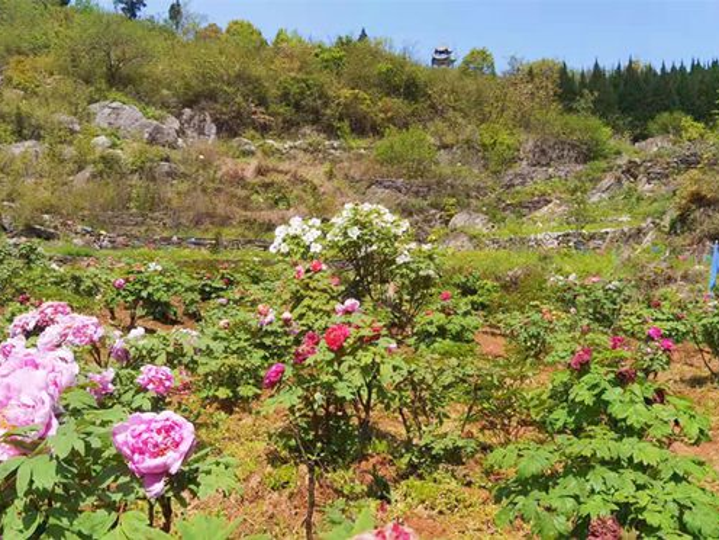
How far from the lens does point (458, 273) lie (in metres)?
10.6

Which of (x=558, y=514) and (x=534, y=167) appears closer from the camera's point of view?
(x=558, y=514)

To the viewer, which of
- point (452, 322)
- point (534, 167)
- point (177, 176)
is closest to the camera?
point (452, 322)

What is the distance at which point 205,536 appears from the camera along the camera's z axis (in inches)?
42.0

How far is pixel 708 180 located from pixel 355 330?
14.4 meters

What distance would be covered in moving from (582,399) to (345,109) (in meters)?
27.6

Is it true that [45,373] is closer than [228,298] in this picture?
Yes

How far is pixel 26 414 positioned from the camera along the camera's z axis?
1.18m

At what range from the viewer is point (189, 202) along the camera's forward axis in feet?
60.1

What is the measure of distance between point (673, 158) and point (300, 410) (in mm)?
22386

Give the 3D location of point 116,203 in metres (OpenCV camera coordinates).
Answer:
(-7.55, -2.05, 17.79)

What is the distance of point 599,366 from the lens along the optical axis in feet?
8.36

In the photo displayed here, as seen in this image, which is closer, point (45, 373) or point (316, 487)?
point (45, 373)

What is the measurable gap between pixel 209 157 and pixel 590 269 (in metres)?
14.5

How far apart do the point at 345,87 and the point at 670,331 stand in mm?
25940

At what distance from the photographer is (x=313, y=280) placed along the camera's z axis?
4220 mm

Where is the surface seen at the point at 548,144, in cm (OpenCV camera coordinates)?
(861, -573, 2695)

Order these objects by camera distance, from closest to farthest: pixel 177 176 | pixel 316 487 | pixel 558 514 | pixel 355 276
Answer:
pixel 558 514 < pixel 316 487 < pixel 355 276 < pixel 177 176

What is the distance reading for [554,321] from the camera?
6344 millimetres

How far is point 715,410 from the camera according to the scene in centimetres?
533

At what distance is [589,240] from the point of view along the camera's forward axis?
50.9ft

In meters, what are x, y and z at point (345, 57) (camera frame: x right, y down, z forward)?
(-0.75, -11.26, 30.84)

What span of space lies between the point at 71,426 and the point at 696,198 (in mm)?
15770
